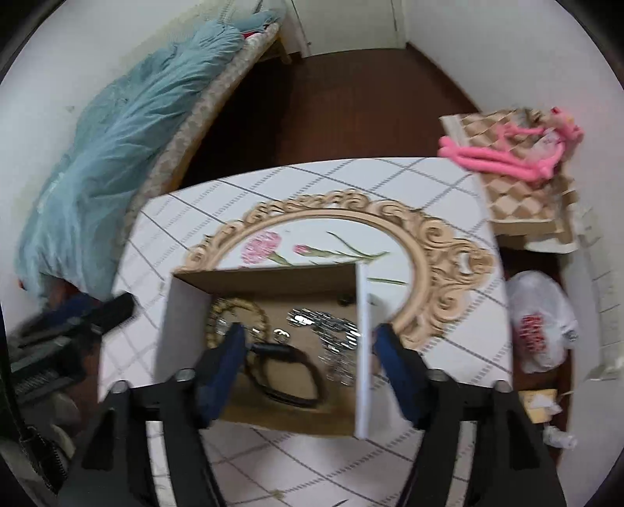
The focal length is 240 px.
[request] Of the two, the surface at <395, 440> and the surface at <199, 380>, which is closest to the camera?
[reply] Closer: the surface at <199, 380>
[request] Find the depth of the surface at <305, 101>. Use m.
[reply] It's roughly 1.159 m from the lens.
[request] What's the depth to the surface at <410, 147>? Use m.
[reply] Around 0.857 m.
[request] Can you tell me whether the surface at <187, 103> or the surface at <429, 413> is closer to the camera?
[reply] The surface at <429, 413>.
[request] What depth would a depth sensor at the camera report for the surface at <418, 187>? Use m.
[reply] 0.255 m.
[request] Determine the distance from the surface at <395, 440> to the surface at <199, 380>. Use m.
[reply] The distance is about 0.185 m.
